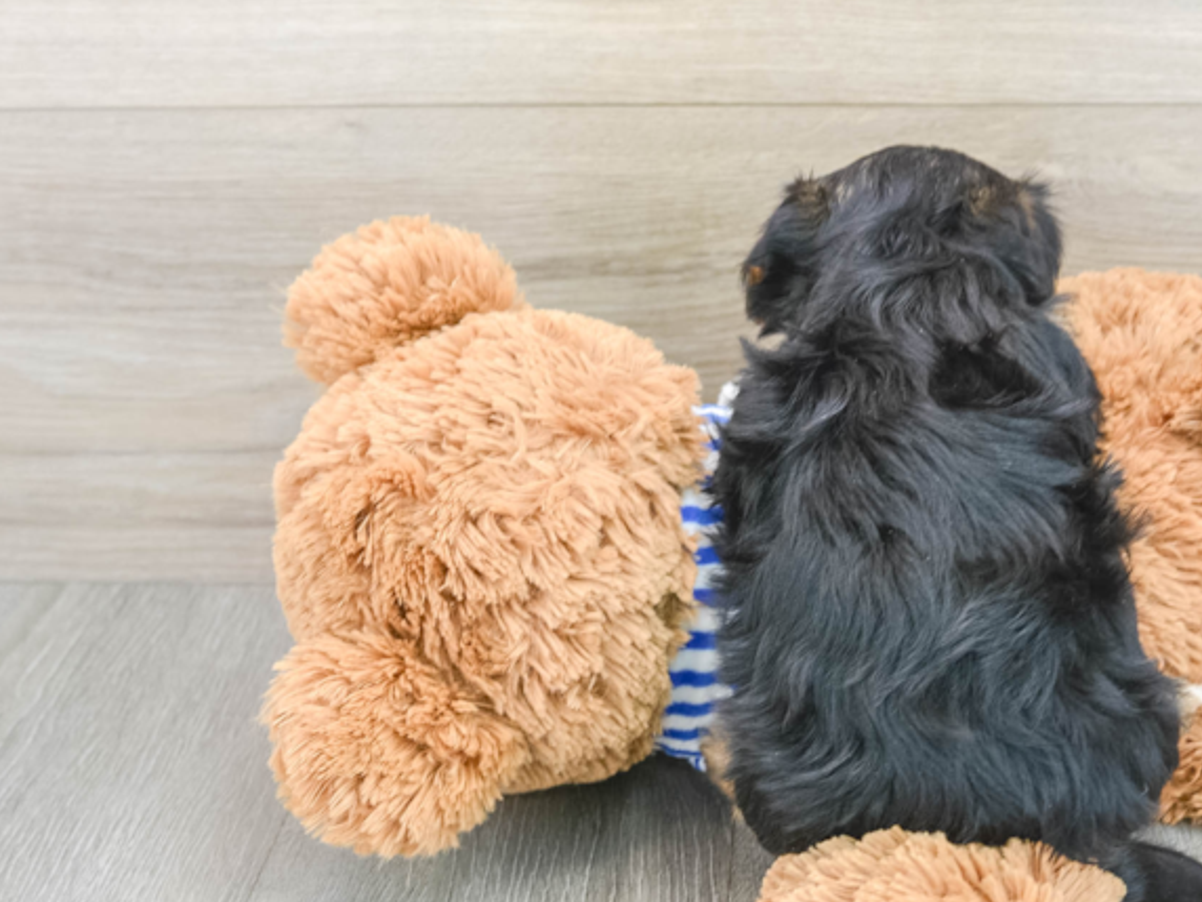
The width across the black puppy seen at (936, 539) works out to 0.118 meters.
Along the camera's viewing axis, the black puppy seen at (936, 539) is 0.543 meters out.
